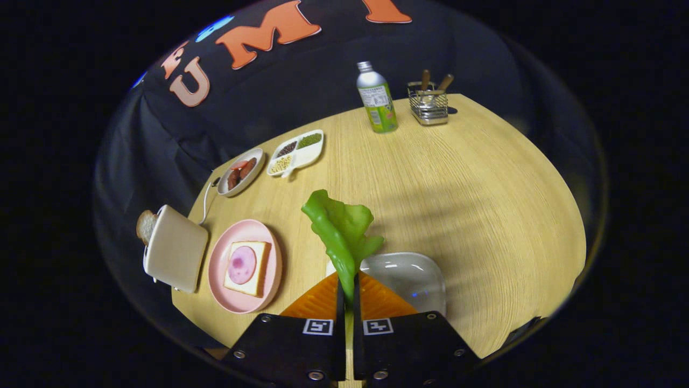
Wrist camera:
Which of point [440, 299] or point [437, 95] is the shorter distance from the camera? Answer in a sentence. Between point [437, 95] and point [440, 299], the nearer to the camera turns out to be point [440, 299].
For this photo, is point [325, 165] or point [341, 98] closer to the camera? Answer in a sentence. Checking point [325, 165] against point [341, 98], the one with less depth is point [325, 165].
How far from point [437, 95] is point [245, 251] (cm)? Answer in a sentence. The segment joining point [245, 251] and point [437, 95] has a length of 49.6cm.
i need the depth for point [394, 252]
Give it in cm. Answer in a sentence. The range from the camera to point [394, 252] is 21.0cm.
